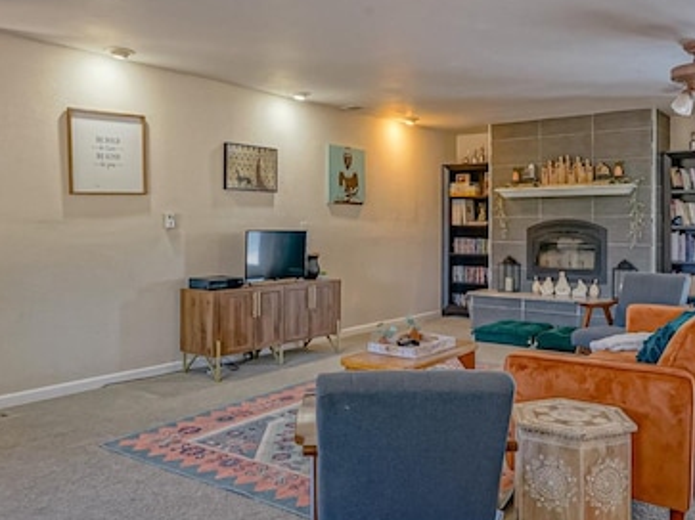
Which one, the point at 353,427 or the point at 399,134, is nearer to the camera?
the point at 353,427

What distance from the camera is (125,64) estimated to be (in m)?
4.95

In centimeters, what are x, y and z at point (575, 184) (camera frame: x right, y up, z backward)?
(255, 85, -712)

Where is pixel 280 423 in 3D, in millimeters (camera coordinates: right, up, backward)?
(-405, -994, -3961)

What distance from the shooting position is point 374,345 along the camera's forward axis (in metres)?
4.05

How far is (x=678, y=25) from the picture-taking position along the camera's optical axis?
13.0 feet

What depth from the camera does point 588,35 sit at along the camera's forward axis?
419cm

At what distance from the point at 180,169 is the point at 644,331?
384 cm

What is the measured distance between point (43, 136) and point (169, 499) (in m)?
2.82

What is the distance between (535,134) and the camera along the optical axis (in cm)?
753

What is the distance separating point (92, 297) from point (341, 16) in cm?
273

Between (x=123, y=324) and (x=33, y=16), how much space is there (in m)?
2.29

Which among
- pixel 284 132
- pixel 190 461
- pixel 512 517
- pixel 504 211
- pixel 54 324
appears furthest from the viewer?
pixel 504 211

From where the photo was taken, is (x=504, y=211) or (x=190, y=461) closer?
(x=190, y=461)

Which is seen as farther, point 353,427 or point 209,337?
point 209,337

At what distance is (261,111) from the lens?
6067 millimetres

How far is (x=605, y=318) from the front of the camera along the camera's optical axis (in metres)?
6.07

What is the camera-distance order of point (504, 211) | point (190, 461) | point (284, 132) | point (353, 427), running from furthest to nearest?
point (504, 211)
point (284, 132)
point (190, 461)
point (353, 427)

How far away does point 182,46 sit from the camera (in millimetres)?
4515

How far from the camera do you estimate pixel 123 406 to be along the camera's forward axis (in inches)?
173

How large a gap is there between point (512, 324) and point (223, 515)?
186 inches

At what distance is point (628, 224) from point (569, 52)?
296cm

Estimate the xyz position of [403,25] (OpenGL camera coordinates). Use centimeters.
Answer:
(35, 149, -403)
